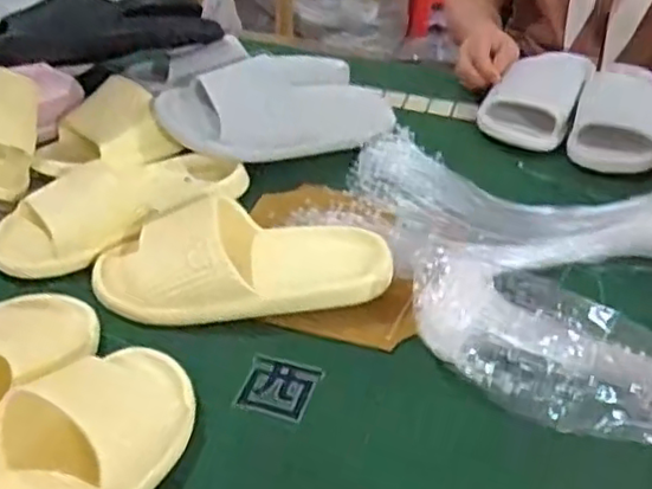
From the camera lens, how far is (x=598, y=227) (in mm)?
744

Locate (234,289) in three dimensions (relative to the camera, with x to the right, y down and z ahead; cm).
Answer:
(-7.4, 3.7, 61.8)

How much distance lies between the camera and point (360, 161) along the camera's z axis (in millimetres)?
828

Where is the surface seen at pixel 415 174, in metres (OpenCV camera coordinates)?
(0.097, -0.074, 0.808)

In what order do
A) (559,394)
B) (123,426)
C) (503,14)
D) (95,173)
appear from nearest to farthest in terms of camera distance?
(123,426) → (559,394) → (95,173) → (503,14)

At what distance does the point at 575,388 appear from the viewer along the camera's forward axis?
0.545m

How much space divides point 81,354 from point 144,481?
0.431 feet

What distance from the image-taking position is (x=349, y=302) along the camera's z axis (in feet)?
2.097

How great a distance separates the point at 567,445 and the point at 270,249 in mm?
293

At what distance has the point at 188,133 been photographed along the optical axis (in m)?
0.804

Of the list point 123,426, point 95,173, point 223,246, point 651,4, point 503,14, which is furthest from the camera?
point 503,14

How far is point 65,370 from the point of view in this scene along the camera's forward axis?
1.752 ft

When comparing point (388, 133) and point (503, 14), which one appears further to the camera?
point (503, 14)

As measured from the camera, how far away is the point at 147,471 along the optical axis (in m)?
0.479

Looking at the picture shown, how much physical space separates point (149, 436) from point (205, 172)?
1.225 ft

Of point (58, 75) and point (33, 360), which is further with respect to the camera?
point (58, 75)

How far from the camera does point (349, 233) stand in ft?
2.154

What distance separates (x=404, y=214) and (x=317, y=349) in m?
0.216

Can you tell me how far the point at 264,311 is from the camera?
2.070ft

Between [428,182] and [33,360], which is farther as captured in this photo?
[428,182]

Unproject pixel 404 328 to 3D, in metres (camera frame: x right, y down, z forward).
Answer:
(0.066, 0.071, 0.627)

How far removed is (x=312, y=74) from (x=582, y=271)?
0.419 metres

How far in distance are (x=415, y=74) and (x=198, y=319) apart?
23.51 inches
